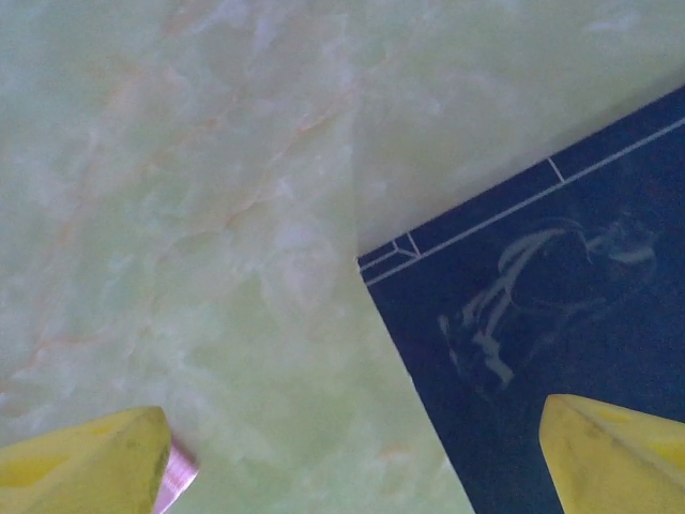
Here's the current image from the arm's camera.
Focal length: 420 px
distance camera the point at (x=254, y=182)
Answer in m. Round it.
0.16 m
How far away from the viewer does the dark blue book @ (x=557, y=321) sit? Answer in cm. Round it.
13 cm
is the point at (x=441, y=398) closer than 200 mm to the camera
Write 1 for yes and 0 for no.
1
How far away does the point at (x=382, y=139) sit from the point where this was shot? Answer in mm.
148 mm
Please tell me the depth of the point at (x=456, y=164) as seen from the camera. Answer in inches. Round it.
6 in
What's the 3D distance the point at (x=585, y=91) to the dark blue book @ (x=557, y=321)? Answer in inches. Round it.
3 in
